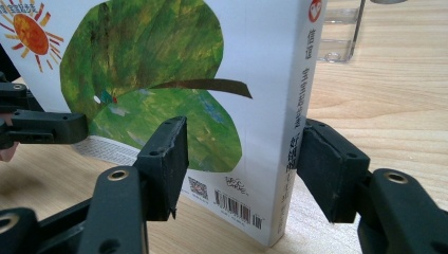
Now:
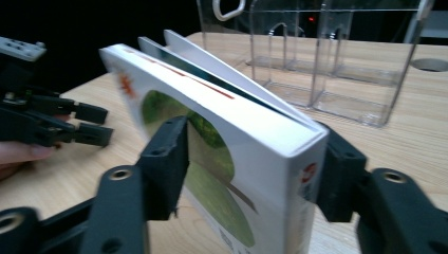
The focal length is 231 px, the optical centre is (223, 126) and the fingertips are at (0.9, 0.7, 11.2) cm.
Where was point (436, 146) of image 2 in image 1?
[398, 71]
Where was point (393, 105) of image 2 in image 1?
[355, 40]
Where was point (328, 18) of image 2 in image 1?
out of view
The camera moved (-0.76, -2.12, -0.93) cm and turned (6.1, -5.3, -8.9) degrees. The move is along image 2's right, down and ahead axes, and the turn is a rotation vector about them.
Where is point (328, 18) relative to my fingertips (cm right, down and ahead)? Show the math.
In image 1: out of view, so can't triangulate
Depth ≈ 23.5 cm
Right of the camera ≈ 10.8 cm
Down from the camera ≈ -11.1 cm
Offset = (right, down, depth) - fingertips = (10.8, -11.1, 23.5) - (0.9, 0.7, 11.2) = (9.9, -11.8, 12.3) cm
Between the fingers? no
